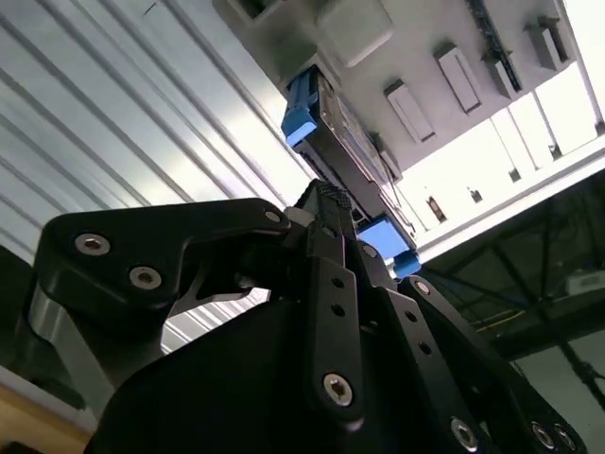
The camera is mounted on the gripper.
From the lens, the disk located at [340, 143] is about 19.2 cm away.
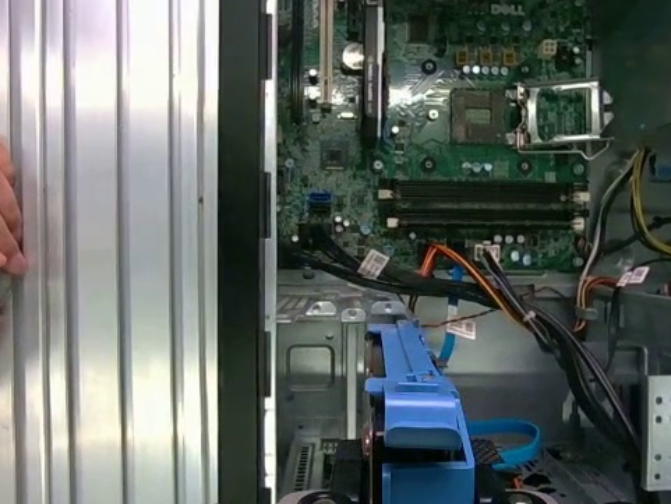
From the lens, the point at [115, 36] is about 43.9 cm away.
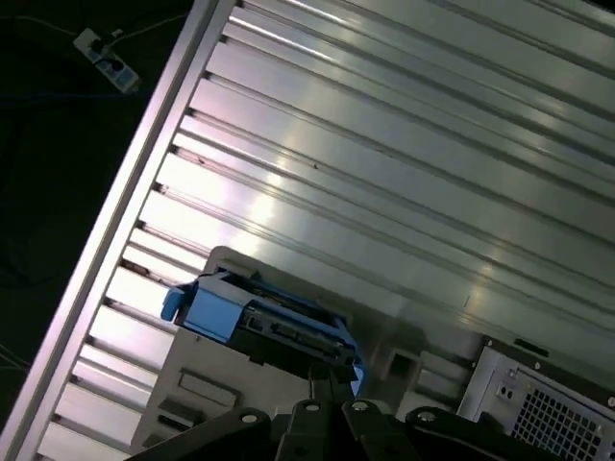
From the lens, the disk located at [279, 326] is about 21.0 cm away.
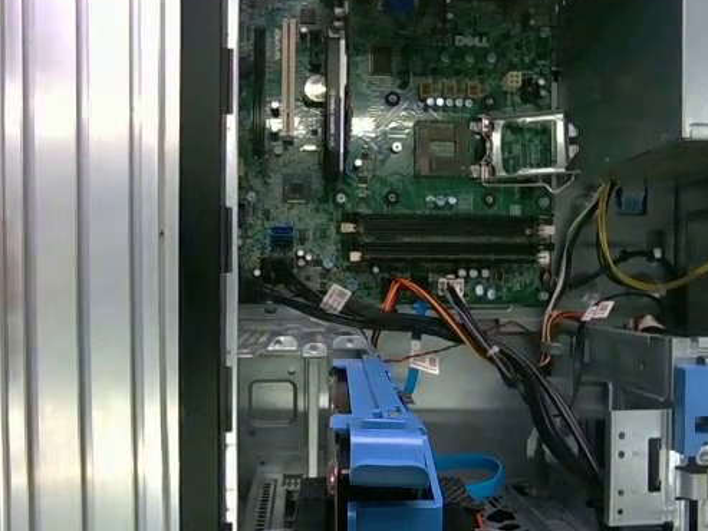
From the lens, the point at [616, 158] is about 37.0 cm away.
